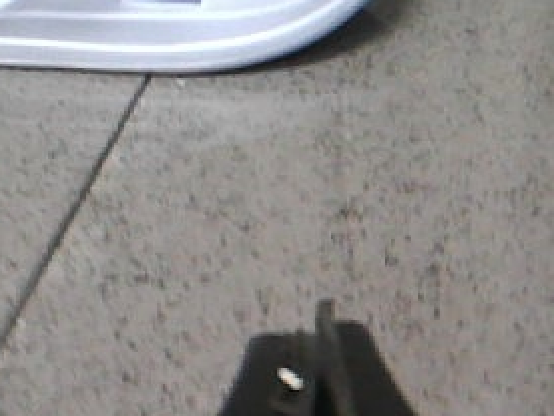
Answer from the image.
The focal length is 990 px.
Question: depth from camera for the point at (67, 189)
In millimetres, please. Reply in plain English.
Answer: Measured from the camera, the point at (67, 189) is 316 mm away.

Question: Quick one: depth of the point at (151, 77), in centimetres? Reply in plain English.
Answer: From the lens, the point at (151, 77) is about 38.0 cm away.

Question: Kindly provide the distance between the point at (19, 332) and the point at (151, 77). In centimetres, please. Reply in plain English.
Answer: Measured in 3D, the distance from the point at (19, 332) to the point at (151, 77) is 14.7 cm.

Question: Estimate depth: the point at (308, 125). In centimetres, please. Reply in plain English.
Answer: The point at (308, 125) is at a depth of 33.8 cm.

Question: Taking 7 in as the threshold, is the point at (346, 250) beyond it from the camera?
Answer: yes

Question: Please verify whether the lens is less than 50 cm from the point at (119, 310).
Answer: yes

